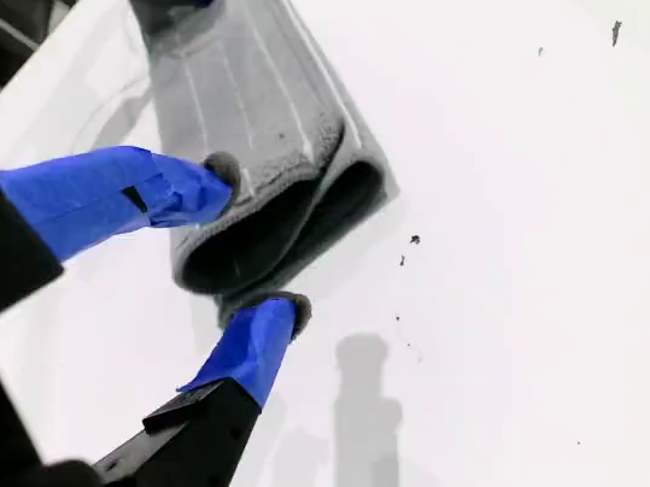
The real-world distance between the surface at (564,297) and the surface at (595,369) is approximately 18 mm.
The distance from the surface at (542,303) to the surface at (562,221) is 21 mm.
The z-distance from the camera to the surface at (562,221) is 136 mm.
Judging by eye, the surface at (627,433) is 114 mm from the camera.
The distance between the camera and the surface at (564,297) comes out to 131 mm.
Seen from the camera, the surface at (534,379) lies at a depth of 129 mm.
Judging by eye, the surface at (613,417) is 117 mm from the camera.
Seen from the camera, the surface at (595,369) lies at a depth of 122 mm.
